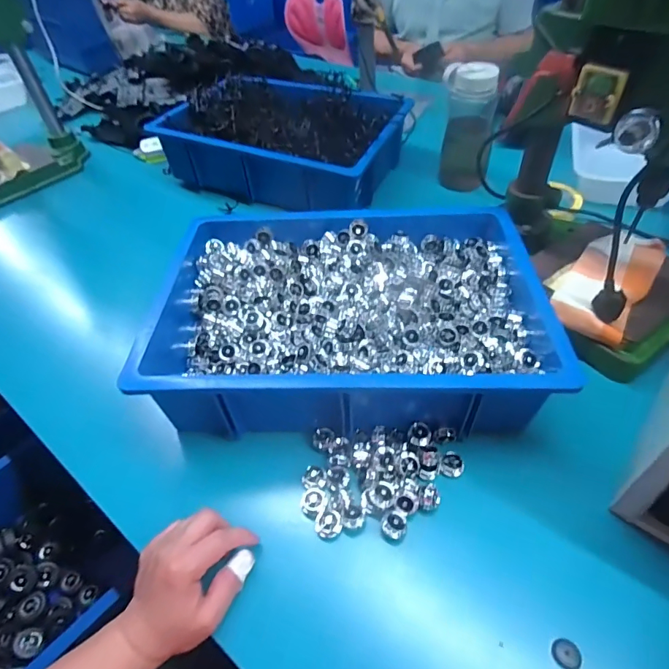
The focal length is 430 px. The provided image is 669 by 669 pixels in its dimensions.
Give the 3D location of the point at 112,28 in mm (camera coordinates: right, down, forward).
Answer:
(-860, -1189, 1680)

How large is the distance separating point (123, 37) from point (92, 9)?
0.16 m

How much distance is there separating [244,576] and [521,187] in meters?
0.62

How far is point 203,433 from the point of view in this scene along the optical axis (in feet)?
1.68

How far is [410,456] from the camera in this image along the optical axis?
451mm

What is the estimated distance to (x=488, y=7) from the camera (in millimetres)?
1393

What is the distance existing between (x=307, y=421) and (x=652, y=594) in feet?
1.19

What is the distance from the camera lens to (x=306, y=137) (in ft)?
2.58

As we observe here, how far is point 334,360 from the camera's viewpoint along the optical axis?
1.585 feet

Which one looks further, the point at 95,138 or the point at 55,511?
the point at 95,138

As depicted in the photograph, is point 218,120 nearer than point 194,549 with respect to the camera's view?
No

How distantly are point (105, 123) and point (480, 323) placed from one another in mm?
1165

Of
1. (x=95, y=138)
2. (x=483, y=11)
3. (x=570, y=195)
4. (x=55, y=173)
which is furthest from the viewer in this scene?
(x=483, y=11)

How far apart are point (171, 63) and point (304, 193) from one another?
66.3cm

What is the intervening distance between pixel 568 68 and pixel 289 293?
0.41 meters

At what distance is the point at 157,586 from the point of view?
0.36 metres

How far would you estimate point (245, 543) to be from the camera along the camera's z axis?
0.41 m

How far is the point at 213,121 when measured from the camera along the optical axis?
840 millimetres

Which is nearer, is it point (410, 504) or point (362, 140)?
point (410, 504)

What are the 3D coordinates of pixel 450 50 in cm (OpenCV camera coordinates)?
(35.8, -87.9, 133.8)

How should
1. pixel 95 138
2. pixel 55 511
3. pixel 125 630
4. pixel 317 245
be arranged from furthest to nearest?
pixel 95 138, pixel 55 511, pixel 317 245, pixel 125 630

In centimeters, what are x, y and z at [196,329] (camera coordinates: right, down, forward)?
(-18.3, -0.7, 57.7)

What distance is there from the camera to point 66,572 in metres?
0.65
